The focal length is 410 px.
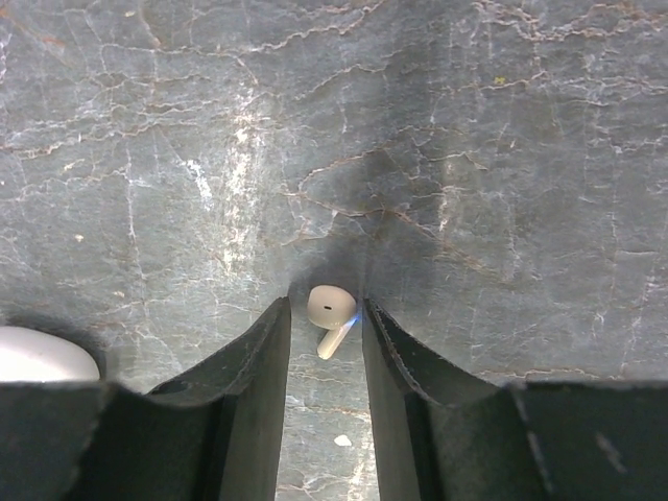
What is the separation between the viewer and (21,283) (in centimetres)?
16.8

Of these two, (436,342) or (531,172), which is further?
(436,342)

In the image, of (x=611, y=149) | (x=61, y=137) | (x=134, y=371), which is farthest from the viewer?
(x=134, y=371)

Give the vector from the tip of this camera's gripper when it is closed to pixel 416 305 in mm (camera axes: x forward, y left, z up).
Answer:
(0, -33, 1)

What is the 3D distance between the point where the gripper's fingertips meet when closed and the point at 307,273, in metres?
0.01

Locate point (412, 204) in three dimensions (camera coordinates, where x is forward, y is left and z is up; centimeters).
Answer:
(13.6, -2.7, 1.6)

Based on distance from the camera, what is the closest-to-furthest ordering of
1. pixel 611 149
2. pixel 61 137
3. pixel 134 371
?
pixel 611 149 < pixel 61 137 < pixel 134 371

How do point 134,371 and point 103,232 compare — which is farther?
point 134,371

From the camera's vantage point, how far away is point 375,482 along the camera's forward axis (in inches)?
7.17

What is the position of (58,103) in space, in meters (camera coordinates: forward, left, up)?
(0.139, 0.094, 0.051)

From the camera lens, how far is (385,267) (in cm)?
14.5

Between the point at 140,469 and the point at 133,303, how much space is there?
0.14m

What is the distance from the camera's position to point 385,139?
0.13 metres

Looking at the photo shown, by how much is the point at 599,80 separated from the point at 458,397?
0.11 meters

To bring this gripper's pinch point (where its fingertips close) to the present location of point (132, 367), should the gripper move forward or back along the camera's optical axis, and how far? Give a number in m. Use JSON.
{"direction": "forward", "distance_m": 0.027}

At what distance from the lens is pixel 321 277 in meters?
0.15

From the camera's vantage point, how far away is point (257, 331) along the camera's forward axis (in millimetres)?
109

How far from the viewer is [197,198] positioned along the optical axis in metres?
0.14

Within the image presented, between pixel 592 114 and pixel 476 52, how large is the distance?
0.04 metres

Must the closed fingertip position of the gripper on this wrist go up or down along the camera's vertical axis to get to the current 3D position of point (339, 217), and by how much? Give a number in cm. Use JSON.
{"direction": "up", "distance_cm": 3.2}

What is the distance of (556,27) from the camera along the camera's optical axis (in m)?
0.11

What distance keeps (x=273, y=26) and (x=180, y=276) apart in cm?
9.4

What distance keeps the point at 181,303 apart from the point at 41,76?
0.302 ft

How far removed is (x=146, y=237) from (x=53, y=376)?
6.7cm

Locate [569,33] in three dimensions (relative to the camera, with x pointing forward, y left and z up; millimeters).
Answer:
(114, -67, 62)

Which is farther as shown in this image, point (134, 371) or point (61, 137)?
point (134, 371)

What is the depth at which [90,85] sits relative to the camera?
0.14 metres
